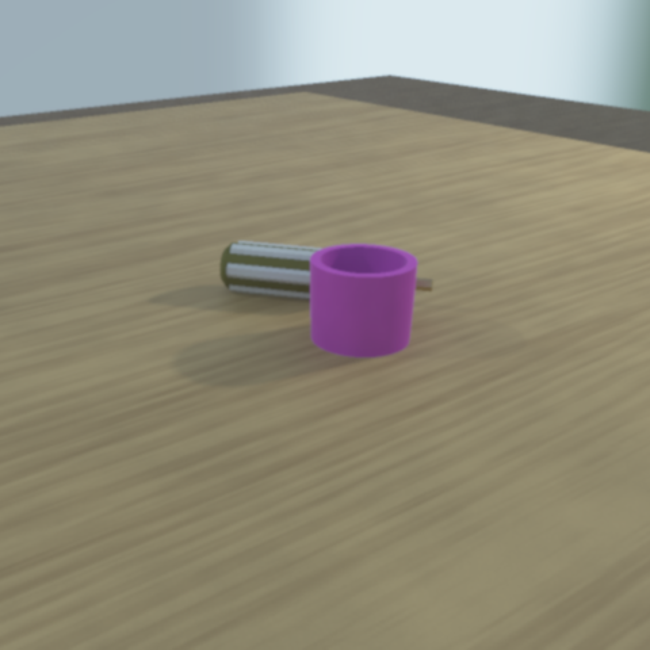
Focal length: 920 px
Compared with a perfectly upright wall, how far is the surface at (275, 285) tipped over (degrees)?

23

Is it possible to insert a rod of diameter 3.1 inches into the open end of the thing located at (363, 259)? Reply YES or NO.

NO

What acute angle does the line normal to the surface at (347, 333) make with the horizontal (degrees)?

2

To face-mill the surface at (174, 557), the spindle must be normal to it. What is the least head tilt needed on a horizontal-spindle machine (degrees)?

90

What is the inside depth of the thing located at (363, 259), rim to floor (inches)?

1.3

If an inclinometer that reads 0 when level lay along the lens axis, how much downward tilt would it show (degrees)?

22

